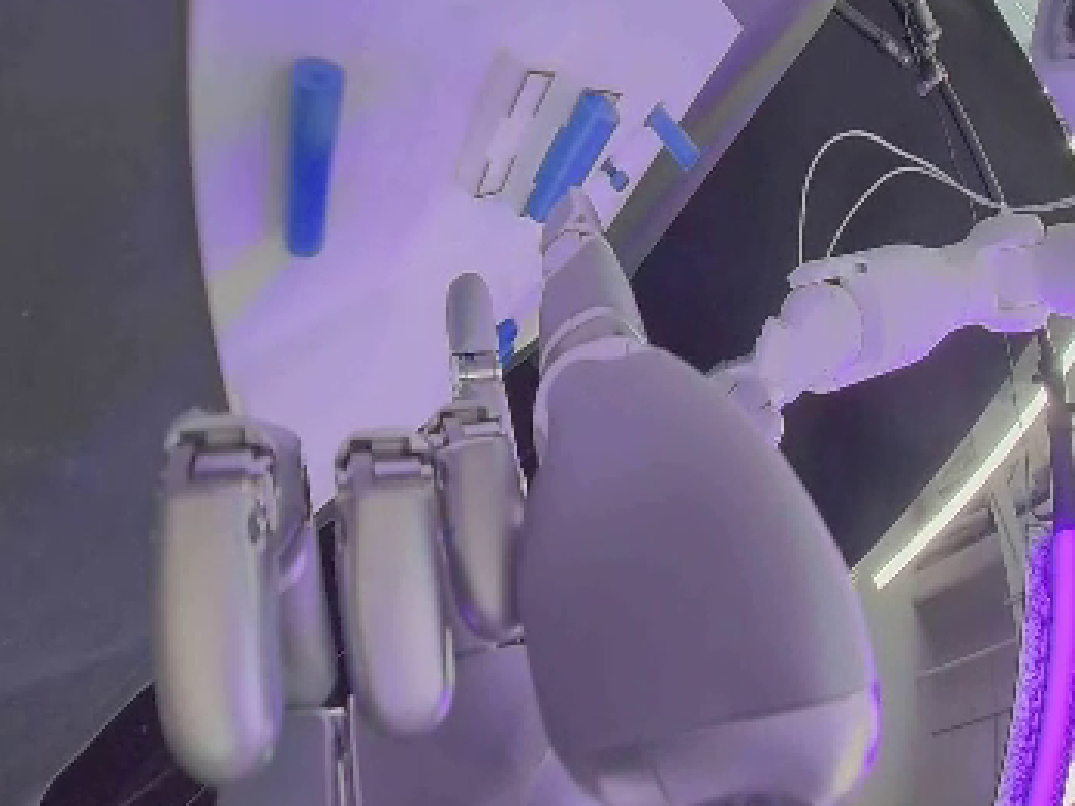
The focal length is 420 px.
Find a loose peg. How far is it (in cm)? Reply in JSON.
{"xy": [308, 153], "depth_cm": 9.1}
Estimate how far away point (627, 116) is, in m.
0.249
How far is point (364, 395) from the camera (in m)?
0.250
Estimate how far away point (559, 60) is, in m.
0.163
